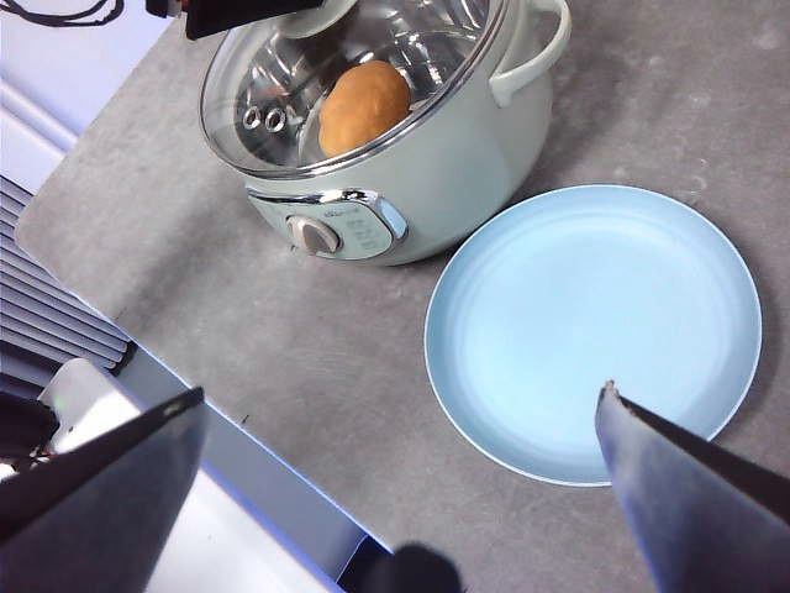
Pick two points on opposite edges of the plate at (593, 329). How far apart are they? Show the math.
Real size ≈ 20.0 cm
Opposite edges: (439, 400), (745, 262)
Size in the image = √((745 − 439)² + (400 − 262)²) = 336 px
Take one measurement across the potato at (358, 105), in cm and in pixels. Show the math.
Real size ≈ 7.2 cm
Opposite edges: (319, 125), (405, 82)
Size in the image = √((405 − 319)² + (125 − 82)²) = 96 px
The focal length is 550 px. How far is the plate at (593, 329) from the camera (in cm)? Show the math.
Distance = focal length × real size ÷ size in the image = 550 × 20.0 ÷ 336 = 32.7 cm
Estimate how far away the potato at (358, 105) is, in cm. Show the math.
Distance = focal length × real size ÷ size in the image = 550 × 7.2 ÷ 96 = 41.2 cm
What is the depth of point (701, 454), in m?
0.100
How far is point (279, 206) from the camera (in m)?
0.380
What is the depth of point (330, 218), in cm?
36.9
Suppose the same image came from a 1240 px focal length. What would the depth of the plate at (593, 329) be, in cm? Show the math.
Distance = focal length × real size ÷ size in the image = 1240 × 20.0 ÷ 336 = 73.8 cm
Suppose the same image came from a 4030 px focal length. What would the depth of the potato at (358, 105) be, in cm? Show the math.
Distance = focal length × real size ÷ size in the image = 4030 × 7.2 ÷ 96 = 302.2 cm
